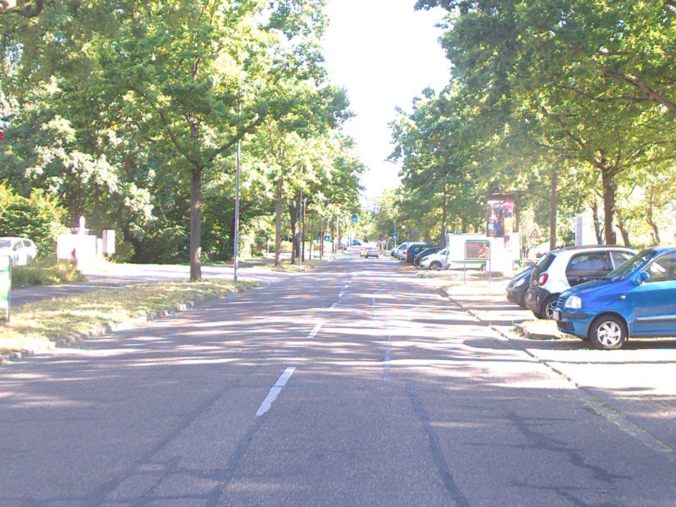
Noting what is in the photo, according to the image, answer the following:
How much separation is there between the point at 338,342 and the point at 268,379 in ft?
13.4

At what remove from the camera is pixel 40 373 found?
1202 centimetres

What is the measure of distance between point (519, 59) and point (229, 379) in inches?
783

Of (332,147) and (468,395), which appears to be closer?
(468,395)

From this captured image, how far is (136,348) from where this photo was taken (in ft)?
47.8

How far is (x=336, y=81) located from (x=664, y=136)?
41.3 ft

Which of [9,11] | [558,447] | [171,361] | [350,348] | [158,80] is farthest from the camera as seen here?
[158,80]

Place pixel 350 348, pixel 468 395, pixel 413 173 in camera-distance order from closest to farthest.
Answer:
pixel 468 395
pixel 350 348
pixel 413 173

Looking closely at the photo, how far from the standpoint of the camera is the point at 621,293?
13.9 m

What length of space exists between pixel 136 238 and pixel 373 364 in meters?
48.8

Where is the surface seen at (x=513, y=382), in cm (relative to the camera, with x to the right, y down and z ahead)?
(201, 141, 1040)

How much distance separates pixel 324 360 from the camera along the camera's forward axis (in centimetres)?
1247

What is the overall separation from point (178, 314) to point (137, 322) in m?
2.99

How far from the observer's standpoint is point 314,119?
32.3 m

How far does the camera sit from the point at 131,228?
59.4 metres

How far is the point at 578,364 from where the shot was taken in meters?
12.2

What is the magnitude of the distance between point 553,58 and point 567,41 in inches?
204

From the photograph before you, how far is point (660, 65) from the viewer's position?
84.7 feet

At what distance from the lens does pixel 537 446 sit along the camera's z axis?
23.3 ft

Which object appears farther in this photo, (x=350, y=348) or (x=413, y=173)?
(x=413, y=173)

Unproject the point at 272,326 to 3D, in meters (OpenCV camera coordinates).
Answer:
(-1.25, 1.34, 17.64)

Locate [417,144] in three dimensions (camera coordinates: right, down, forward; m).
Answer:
(5.65, -7.42, 64.72)

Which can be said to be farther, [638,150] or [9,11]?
[638,150]
